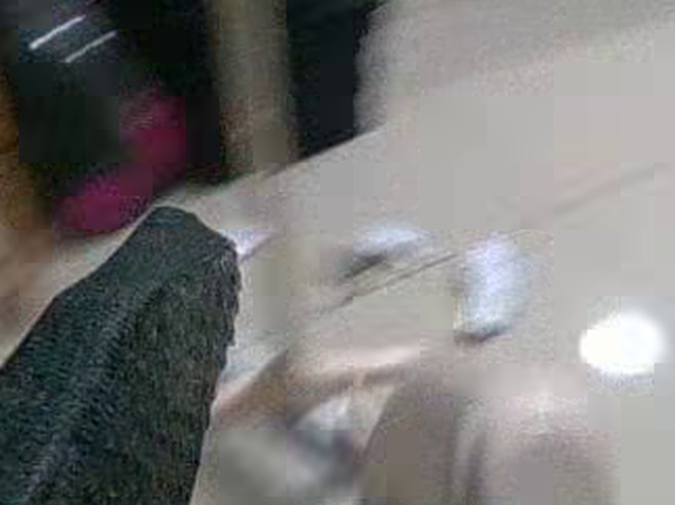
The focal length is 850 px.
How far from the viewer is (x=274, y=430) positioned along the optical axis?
2.991 feet

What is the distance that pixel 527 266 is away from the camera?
1057 mm

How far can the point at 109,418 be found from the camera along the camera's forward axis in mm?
71

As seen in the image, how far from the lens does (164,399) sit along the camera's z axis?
0.081 metres

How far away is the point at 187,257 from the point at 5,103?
929mm

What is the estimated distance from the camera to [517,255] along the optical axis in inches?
41.93

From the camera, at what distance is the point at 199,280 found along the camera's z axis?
0.094 metres

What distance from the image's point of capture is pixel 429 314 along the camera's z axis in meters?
1.004

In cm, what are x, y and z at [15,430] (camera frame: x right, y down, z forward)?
(-2.4, 1.3, 6.6)

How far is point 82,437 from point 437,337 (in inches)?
36.48

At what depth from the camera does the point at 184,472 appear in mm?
92

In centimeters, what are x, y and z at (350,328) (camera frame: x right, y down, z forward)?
(1.6, 8.8, 99.2)

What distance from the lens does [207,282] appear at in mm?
98

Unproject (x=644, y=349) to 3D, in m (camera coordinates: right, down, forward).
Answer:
(0.357, 0.114, 0.963)
